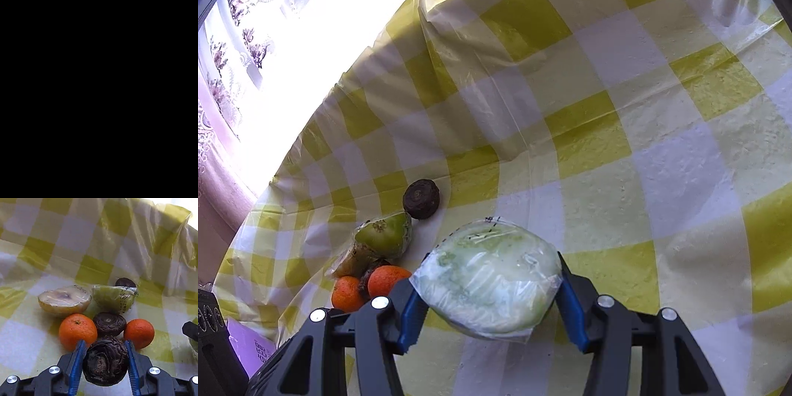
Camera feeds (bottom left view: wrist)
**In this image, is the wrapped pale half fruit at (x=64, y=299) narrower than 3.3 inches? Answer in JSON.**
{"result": true}

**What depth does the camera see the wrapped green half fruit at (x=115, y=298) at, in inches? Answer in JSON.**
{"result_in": 6.8}

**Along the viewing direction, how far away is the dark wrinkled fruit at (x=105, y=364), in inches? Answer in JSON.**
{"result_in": 3.8}

